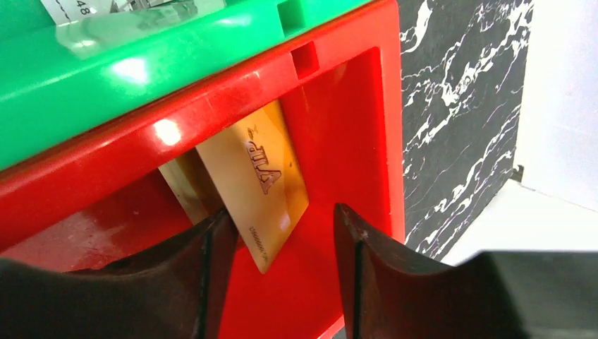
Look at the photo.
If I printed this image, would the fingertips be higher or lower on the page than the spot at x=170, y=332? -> higher
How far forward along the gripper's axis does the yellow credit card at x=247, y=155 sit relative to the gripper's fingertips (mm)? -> 8mm
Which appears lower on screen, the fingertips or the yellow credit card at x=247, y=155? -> the fingertips
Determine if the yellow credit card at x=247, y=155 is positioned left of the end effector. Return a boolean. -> true
